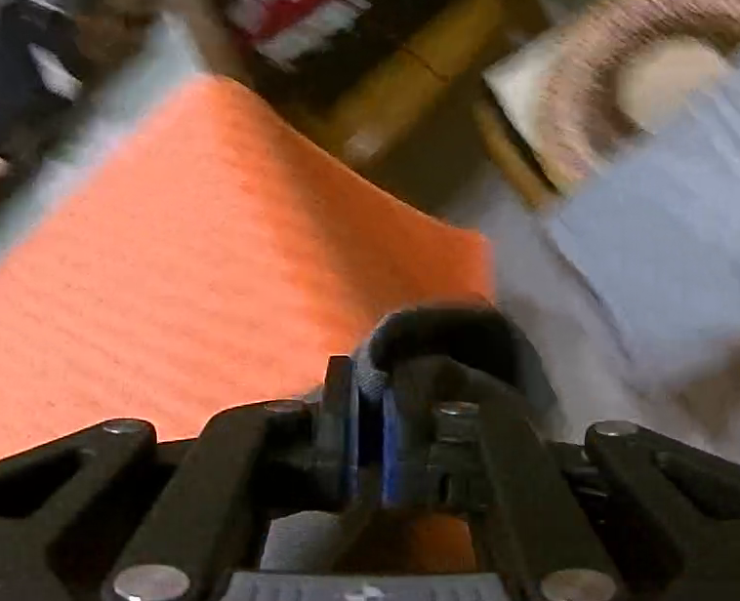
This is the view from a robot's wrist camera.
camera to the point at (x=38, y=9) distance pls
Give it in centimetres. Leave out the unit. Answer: 63.3
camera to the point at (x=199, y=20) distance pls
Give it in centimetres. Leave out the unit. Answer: 68.1
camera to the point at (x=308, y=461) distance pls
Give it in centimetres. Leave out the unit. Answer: 9.6
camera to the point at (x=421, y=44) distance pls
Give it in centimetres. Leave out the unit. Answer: 97.3
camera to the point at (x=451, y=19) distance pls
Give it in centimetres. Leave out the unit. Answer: 97.1
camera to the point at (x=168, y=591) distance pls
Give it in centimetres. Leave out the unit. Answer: 5.8
